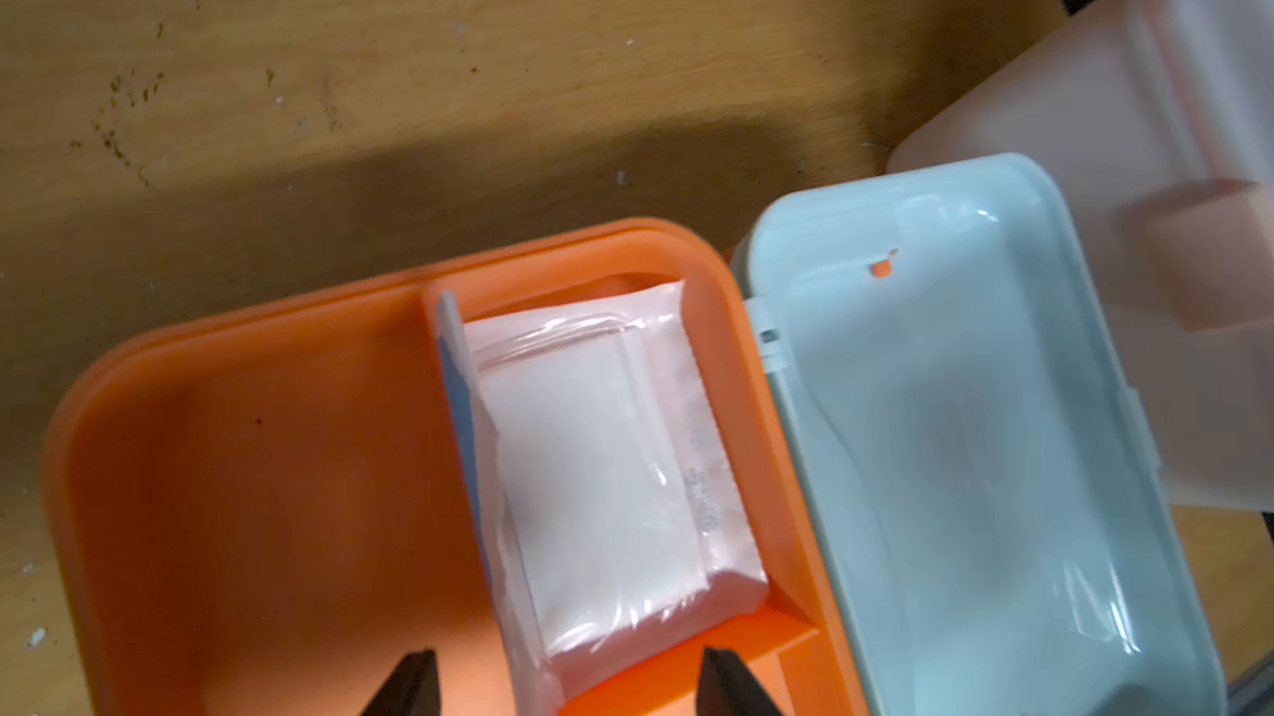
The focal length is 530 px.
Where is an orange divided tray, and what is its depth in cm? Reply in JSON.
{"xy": [264, 532], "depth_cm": 13.0}
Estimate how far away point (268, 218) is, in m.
0.237
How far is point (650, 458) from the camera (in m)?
0.149
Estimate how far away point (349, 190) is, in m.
0.246
